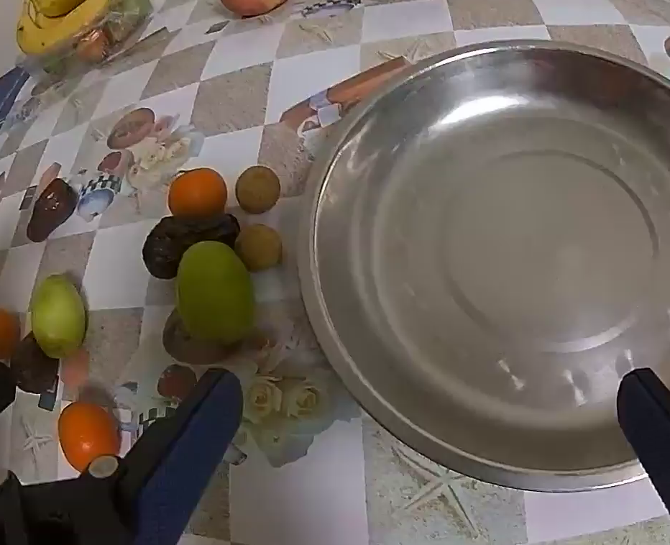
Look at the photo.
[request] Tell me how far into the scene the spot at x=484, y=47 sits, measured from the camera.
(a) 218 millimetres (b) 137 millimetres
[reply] a
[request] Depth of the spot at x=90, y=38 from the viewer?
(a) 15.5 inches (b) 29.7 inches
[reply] a
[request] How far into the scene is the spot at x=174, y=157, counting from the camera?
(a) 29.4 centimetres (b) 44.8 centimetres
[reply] a
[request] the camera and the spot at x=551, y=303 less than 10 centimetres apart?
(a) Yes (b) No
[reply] b
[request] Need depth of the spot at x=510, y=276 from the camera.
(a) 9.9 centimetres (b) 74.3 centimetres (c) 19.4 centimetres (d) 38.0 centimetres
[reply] c
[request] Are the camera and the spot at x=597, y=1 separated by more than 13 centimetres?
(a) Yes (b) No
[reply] a
